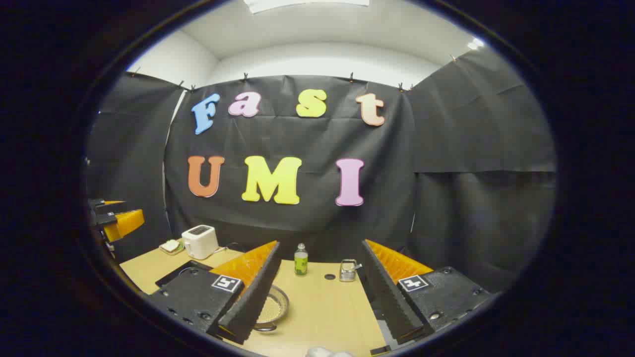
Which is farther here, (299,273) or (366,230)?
(366,230)

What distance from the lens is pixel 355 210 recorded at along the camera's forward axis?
0.907m

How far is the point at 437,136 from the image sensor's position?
2.296 ft

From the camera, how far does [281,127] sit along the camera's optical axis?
3.052 ft

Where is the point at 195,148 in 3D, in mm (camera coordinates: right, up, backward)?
(-852, 263, -826)

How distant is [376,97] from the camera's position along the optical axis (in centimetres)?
95.1

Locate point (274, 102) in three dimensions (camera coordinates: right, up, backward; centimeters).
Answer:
(-30.5, 62.2, -93.6)

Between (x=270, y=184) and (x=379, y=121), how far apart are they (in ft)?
2.772

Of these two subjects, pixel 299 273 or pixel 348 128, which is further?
pixel 348 128

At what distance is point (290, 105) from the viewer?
941mm

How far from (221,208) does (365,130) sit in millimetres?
1057

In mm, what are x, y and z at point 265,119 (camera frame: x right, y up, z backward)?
(-353, 467, -924)

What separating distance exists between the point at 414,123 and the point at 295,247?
48.61 inches

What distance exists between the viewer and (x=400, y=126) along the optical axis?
93.4 cm

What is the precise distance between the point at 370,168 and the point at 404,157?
259mm

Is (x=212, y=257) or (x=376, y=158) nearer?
(x=212, y=257)

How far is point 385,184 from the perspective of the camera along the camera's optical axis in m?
0.913

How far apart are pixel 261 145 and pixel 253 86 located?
56.6cm

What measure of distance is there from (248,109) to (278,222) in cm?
86.1

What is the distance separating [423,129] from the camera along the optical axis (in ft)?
2.688

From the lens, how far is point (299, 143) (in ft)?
3.058
